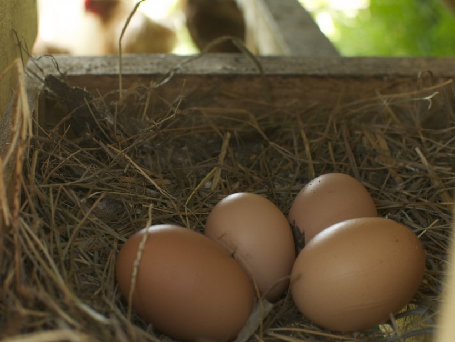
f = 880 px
Q1. At what distance from the camera does the brown egg @ (185, 284) appear? Measure in meters.
A1. I'd say 0.338m.

Q2. What's the distance between the surface at (165, 262) and the brown egg @ (185, 284)? Measure in meters.
A2. Just about 0.011m.

Q3. What's the distance from my viewpoint to the surface at (61, 250)? Measure in meters.
A3. It's 0.348m away.

Q4. Which is nearest the camera out of the surface at (165, 262) and the surface at (307, 100)?
A4. The surface at (165, 262) is in front.

Q5. From where this photo was taken, how far away is the surface at (86, 114)? Measure in meters.
A5. I'd say 0.424m.

